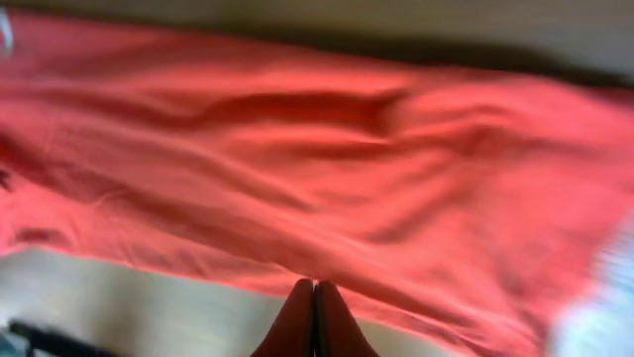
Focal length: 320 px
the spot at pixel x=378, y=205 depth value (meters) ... 0.187
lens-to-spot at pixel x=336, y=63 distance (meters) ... 0.155
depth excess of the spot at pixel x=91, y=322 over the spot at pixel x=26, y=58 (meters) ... 0.239
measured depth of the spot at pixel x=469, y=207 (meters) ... 0.168
